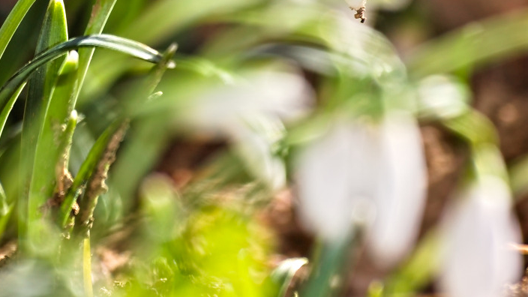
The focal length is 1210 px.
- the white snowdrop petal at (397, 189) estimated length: 2 centimetres
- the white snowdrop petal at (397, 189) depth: 18 centimetres
